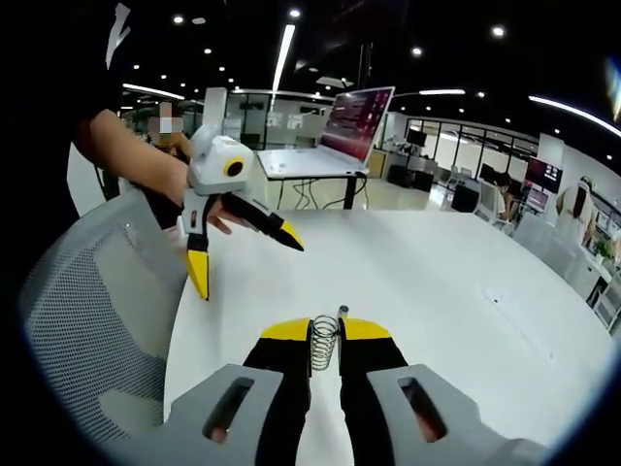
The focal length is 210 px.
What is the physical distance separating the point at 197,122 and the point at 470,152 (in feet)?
24.994

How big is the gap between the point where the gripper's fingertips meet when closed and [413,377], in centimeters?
8.1

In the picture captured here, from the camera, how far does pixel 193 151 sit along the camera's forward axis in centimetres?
19.4

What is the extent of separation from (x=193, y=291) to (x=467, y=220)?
1.072m

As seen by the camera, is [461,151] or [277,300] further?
[461,151]

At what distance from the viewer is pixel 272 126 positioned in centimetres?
523.1

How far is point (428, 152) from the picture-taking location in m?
5.393

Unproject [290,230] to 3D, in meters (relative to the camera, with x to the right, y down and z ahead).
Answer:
(-0.040, 0.003, 0.293)

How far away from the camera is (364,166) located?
1.635 feet

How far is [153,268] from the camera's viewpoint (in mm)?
232

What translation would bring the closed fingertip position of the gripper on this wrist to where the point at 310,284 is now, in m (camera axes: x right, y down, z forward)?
(-0.019, 0.033, 0.213)

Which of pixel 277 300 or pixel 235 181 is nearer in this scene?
pixel 235 181

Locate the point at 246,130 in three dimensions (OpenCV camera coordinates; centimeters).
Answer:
(-205.4, -280.8, 515.9)

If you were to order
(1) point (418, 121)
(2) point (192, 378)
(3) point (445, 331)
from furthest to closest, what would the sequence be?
(1) point (418, 121) → (3) point (445, 331) → (2) point (192, 378)

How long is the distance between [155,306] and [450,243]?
0.737 meters

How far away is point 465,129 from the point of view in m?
4.251

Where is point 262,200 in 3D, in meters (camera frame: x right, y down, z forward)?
(-0.083, -0.042, 0.295)

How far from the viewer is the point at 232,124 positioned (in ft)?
16.345

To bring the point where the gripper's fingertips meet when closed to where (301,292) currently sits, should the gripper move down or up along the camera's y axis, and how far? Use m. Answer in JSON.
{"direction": "down", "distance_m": 0.041}

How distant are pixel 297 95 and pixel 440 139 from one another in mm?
4409

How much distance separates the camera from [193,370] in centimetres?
16.2

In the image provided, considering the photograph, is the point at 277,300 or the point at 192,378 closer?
the point at 192,378

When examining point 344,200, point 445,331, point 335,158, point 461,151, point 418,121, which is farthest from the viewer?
point 418,121

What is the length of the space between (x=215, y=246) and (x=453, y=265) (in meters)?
0.566

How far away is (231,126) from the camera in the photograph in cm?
500.0

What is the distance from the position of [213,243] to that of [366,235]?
1.231ft

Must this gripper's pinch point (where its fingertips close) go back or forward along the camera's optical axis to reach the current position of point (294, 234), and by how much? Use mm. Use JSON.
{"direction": "forward", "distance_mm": 170}
